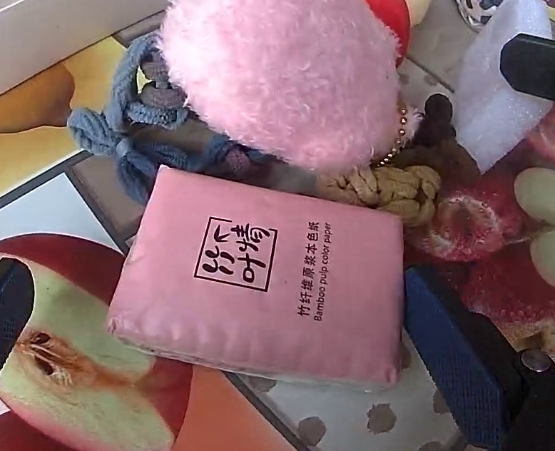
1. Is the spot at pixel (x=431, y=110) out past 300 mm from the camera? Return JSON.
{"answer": false}
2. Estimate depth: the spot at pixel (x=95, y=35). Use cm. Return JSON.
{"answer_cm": 16.6}
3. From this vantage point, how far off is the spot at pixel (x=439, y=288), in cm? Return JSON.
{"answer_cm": 10.0}
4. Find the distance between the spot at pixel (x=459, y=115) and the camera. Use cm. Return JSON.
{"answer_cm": 15.4}
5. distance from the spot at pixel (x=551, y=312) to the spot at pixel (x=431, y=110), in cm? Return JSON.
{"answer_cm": 8.9}
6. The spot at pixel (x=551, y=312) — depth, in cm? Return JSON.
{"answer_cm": 13.5}
